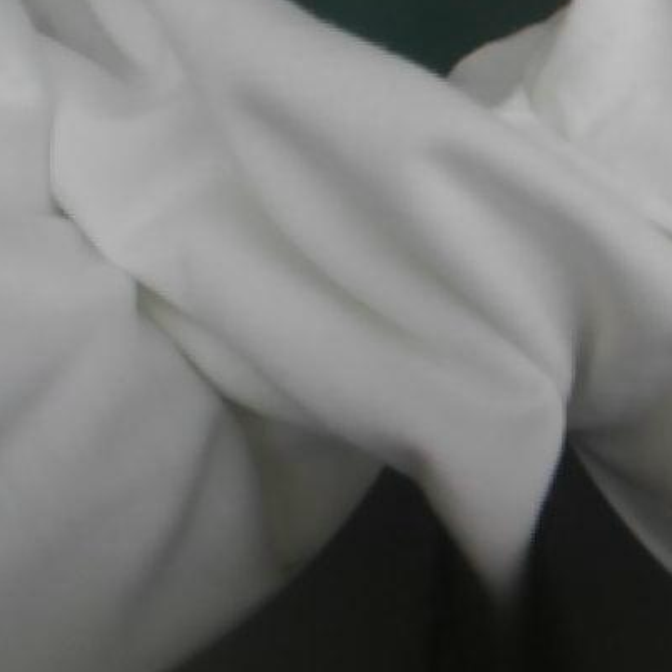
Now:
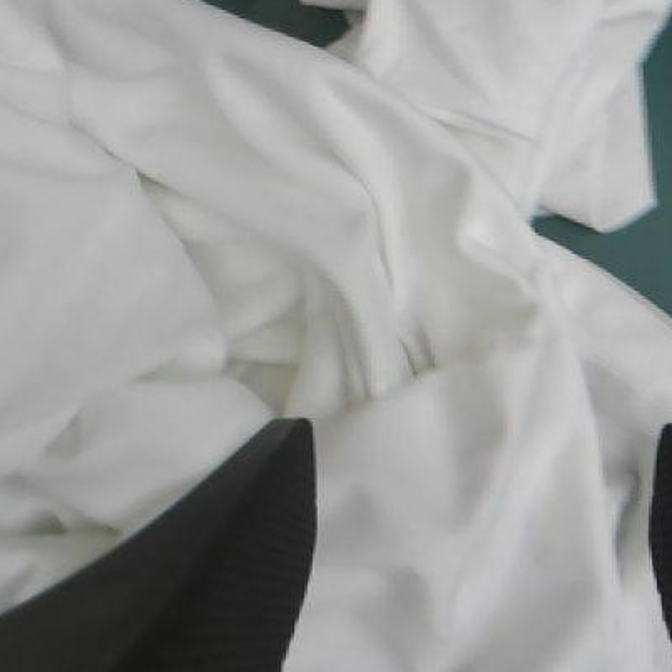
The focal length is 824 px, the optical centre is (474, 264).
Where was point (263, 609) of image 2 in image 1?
on the gripper
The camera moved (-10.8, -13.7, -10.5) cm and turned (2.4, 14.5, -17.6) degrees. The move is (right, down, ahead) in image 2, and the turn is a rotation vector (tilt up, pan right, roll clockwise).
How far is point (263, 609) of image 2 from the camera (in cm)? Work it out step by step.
In image 1: it moves with the camera, so can't triangulate
Estimated depth ≈ 9.8 cm
